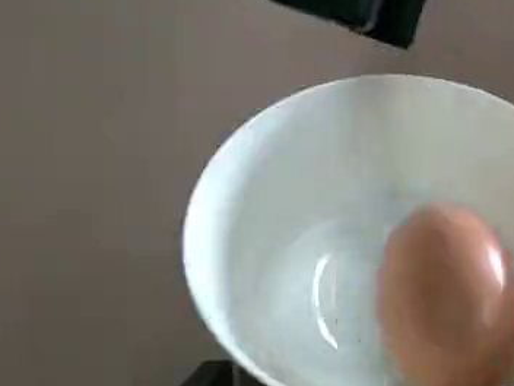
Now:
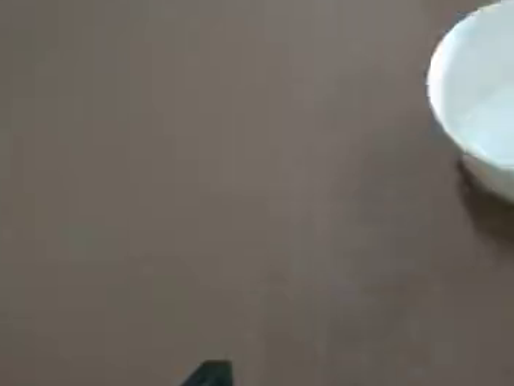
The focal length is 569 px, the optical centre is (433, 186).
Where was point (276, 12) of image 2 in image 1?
[45, 52]
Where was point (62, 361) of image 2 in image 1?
out of view
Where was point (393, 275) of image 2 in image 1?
out of view
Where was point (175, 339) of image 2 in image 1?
out of view
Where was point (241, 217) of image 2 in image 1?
out of view
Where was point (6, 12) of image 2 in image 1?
out of view
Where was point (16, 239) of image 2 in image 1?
out of view
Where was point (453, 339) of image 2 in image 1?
out of view
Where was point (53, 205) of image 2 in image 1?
out of view
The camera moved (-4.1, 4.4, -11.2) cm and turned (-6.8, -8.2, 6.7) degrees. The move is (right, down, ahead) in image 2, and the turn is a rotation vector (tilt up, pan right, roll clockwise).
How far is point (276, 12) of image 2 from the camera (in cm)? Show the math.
Match in image 1: (45, 52)
Lens distortion: small
Corrected for the turn = (45, 52) rotated by (6.8, 8.2, -6.7) degrees = (130, 33)
Parallax in x = 130 − 276 = -146 px
Pixels from centre = 130 − 433 = -303 px
Depth = (focal length × move right − pixels from centre × move ahead) ÷ parallax = (569 × (-4.1) − (-303) × (-11.2)) ÷ (-146) = (-2332.9 − 3393.6) ÷ (-146) = -5726.5 ÷ (-146) = 39.2 cm
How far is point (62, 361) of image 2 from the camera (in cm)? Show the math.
Match in image 1: out of view, so can't triangulate
Depth by eye ≈ 26.5 cm
